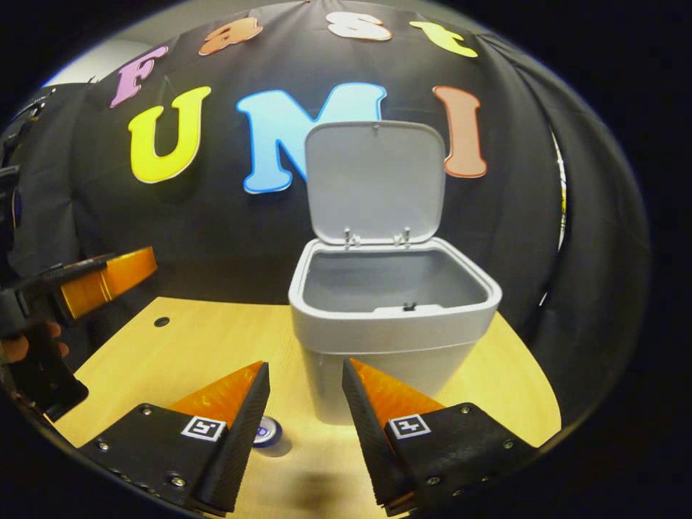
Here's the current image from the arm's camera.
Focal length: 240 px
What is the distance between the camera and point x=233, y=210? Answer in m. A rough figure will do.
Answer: 0.49m.
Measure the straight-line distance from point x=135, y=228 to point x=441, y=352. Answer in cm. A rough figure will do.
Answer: 79cm.
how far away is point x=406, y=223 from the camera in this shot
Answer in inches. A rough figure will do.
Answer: 13in.
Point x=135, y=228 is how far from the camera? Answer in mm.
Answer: 460mm.
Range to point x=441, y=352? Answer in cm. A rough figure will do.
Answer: 21cm.
